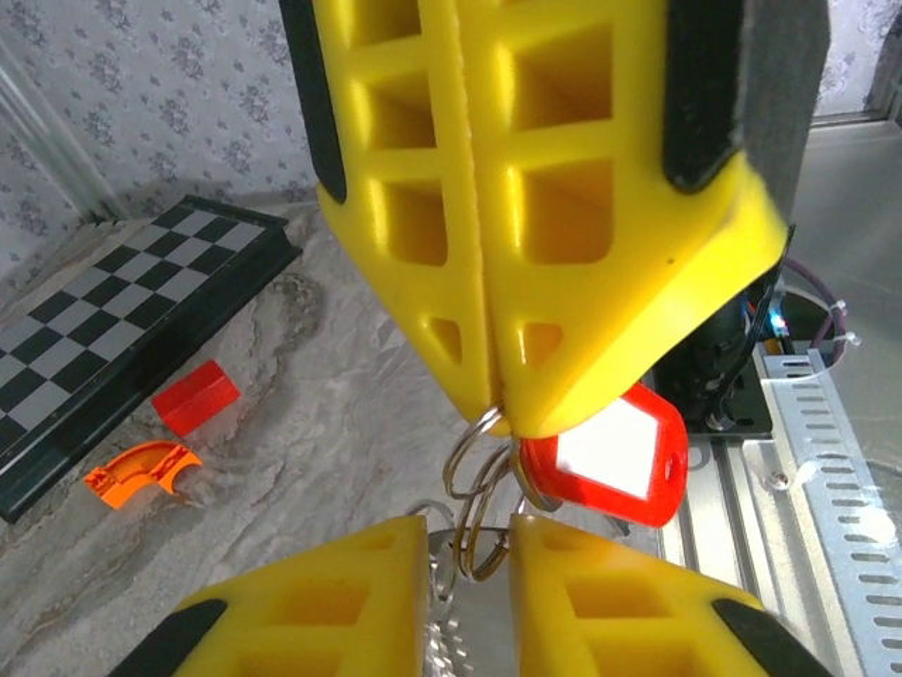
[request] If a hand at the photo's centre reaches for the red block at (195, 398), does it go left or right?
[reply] left
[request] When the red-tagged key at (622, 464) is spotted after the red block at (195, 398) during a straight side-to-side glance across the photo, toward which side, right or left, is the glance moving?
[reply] right
